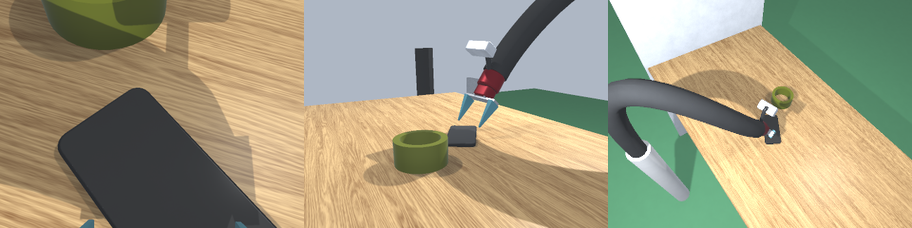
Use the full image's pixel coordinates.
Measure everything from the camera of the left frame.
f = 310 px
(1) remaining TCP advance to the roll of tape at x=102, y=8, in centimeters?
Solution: 6.6 cm
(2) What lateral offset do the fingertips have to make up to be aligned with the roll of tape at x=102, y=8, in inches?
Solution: left 1.6 in
